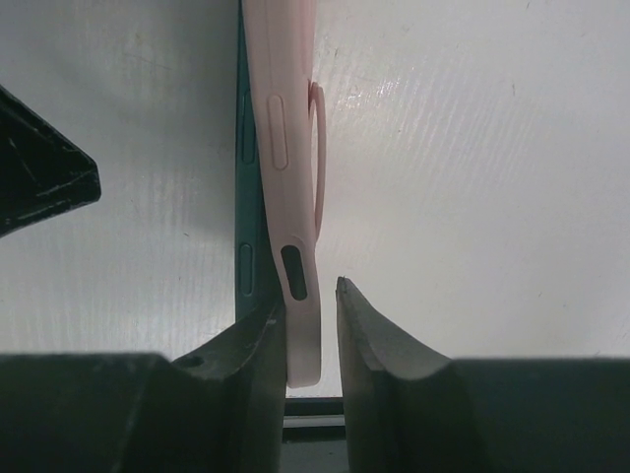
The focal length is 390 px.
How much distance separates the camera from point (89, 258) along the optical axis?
0.17 meters

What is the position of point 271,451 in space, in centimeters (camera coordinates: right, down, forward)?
(-1.1, 5.1, 9.3)

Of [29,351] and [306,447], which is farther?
[306,447]

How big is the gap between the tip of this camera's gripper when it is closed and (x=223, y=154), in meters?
0.07

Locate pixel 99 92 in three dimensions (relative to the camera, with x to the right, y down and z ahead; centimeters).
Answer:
(-7.9, -5.5, 14.0)

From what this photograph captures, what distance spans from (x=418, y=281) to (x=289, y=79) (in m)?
0.15

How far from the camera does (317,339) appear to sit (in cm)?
13.0

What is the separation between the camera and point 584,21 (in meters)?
0.17

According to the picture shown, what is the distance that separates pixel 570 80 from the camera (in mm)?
183

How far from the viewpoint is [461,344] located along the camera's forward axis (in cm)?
24.9

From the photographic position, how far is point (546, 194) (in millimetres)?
211

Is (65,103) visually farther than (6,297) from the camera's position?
No

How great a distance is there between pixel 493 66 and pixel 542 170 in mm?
66

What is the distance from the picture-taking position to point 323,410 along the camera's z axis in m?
0.25

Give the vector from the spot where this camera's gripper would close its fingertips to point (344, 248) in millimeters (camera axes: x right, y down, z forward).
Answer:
(16, -14, 46)

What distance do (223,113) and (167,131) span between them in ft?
0.08

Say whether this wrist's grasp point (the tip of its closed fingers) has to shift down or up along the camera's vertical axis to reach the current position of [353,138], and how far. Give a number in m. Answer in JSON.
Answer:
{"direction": "up", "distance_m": 0.064}

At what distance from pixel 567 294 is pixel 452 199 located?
0.12m

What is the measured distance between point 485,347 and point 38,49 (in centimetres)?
28.0

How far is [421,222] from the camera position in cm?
19.9

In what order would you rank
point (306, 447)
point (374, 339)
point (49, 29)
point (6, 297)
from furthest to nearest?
point (306, 447) > point (6, 297) > point (49, 29) > point (374, 339)

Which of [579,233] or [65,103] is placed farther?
[579,233]

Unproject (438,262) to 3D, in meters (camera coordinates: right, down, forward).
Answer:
(0.068, 0.012, 0.214)

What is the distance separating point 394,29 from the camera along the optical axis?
154 millimetres

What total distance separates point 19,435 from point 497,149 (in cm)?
20.7

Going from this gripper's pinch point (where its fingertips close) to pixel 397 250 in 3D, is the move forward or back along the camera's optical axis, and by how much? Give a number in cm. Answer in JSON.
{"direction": "forward", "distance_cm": 5.4}

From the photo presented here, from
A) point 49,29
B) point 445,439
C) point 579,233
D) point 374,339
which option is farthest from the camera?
point 579,233
